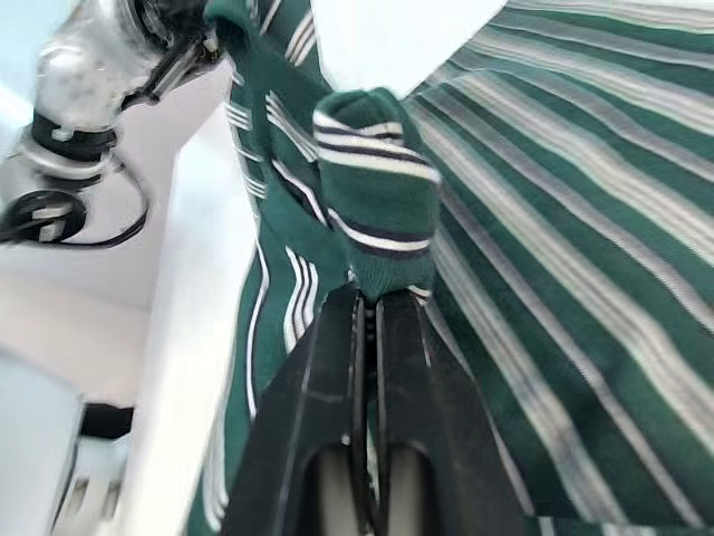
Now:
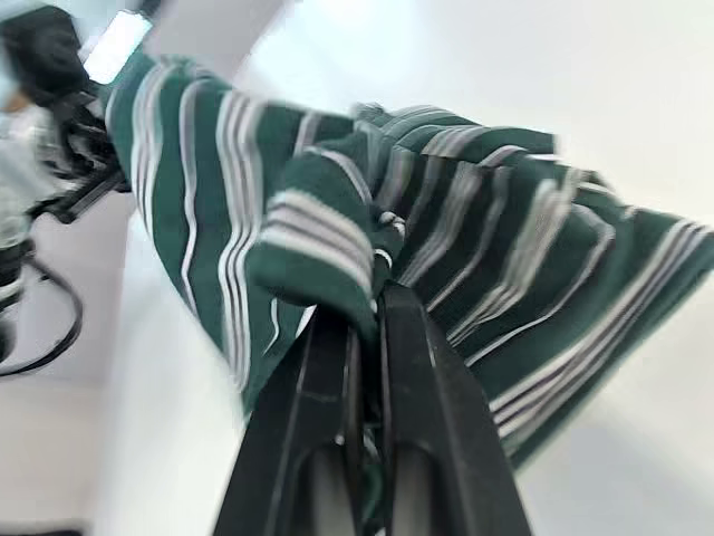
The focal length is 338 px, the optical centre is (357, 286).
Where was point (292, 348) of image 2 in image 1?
on the gripper
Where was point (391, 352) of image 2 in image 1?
on the gripper
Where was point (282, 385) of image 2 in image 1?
on the gripper
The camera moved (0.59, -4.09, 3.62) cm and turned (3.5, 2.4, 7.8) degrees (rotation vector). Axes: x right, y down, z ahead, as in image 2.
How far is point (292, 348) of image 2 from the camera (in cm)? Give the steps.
Match in image 1: it moves with the camera, so can't triangulate
Depth by eye ~ 6.3 cm
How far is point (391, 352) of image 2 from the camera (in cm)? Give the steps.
Match in image 1: it moves with the camera, so can't triangulate
Depth by eye ~ 6.2 cm
